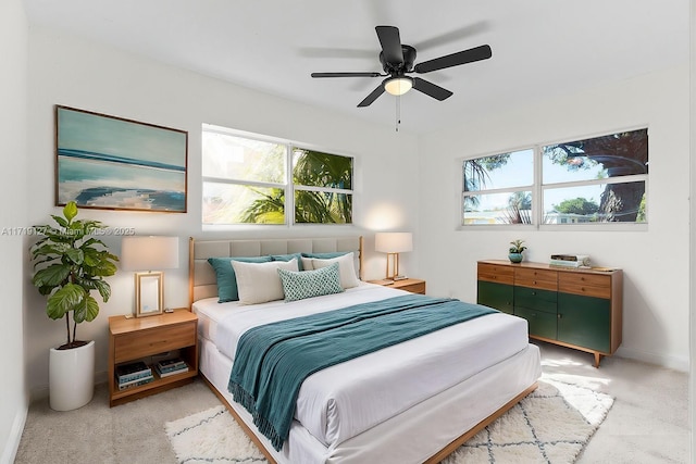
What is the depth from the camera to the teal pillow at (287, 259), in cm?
345.0
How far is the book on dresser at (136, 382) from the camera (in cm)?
248.8
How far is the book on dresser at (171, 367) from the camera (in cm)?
269.9
